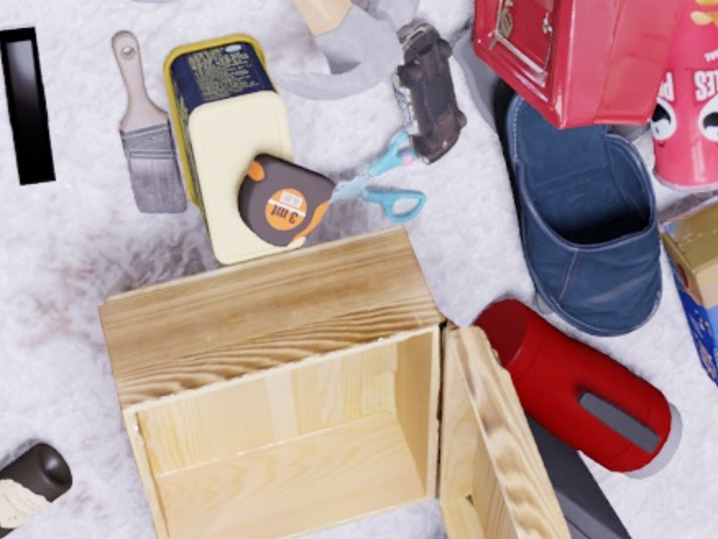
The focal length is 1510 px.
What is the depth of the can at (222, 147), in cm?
108.5
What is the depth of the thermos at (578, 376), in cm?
127.1
